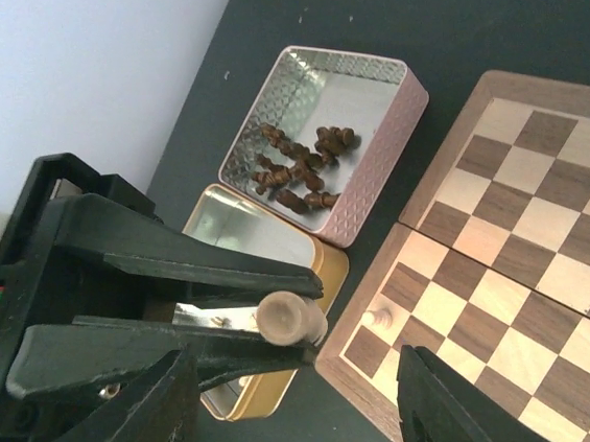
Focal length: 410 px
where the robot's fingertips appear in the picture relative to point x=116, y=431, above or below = above
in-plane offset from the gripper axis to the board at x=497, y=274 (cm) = 14.0 right, 8.1 down
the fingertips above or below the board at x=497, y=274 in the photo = below
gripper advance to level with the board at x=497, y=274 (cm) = 16.9
